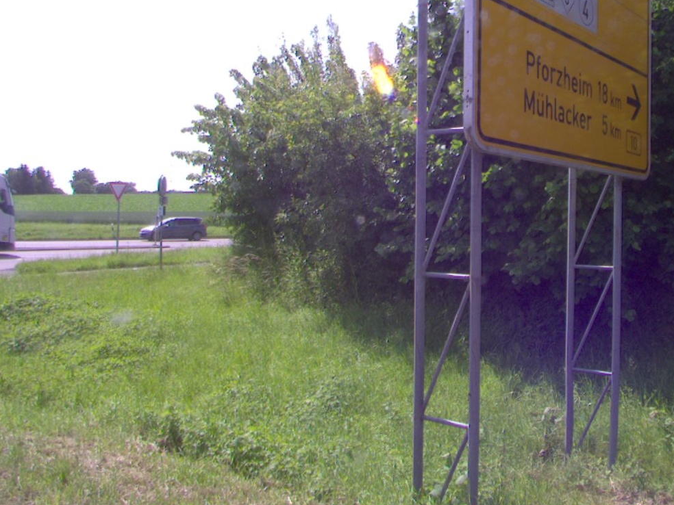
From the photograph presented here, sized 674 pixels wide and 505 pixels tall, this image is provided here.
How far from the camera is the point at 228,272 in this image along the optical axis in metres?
15.1

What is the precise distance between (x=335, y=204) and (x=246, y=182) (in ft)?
9.22

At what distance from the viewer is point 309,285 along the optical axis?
12247 millimetres

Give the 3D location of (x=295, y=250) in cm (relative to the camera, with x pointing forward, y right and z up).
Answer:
(1202, -68, 4)

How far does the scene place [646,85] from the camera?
5.23 meters

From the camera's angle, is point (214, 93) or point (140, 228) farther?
point (140, 228)

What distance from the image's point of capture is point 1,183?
1273 inches

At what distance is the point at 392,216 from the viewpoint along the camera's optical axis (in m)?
9.50

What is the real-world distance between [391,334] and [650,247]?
11.9 feet

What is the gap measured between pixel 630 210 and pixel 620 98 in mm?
2524

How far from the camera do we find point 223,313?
11.4 meters

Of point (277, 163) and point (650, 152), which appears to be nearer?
point (650, 152)

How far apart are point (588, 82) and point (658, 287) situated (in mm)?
4783

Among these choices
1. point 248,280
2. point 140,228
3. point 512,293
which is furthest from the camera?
point 140,228

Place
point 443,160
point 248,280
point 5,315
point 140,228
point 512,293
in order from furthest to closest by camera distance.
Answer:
point 140,228
point 248,280
point 5,315
point 512,293
point 443,160

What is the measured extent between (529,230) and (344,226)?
3.71 meters

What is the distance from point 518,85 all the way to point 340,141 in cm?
710

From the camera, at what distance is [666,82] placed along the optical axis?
6.99 meters

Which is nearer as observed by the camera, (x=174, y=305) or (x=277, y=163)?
(x=174, y=305)

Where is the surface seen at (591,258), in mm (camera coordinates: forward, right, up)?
(7252, 2860, -72)

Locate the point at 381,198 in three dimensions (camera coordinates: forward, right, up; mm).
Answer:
(10547, 718, 809)

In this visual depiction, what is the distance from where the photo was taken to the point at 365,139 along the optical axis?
1070cm

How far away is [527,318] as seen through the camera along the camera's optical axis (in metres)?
8.78
